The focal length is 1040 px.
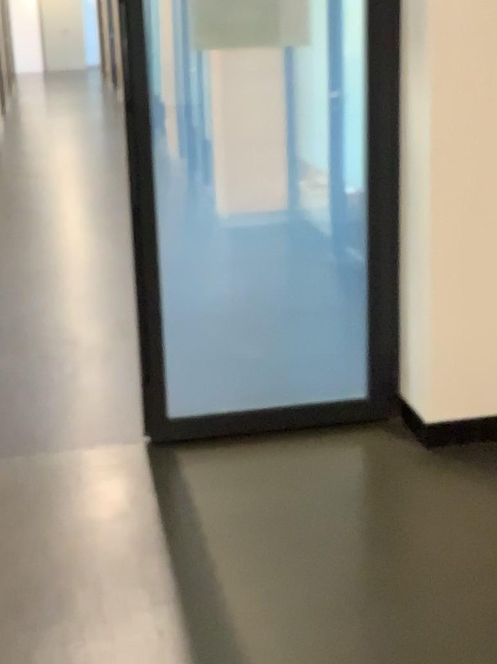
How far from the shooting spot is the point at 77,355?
473 cm

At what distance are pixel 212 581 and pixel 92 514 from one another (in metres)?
0.57

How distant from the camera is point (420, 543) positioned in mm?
3106

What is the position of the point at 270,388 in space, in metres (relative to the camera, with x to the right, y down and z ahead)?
(0.08, 0.21, 3.88)

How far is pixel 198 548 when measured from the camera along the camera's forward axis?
10.3 ft

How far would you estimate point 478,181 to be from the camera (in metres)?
3.48

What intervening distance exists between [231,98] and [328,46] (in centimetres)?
38

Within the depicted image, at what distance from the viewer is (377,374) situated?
3950mm

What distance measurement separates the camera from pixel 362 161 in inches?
145

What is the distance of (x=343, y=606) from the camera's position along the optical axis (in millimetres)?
2818

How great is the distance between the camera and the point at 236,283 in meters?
3.71

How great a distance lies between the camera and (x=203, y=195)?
11.9ft

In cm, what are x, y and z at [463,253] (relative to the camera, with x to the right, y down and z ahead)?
(74, -27, 355)

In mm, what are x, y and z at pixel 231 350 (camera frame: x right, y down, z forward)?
(-60, 65, 3791)

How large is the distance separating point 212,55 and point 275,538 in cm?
160
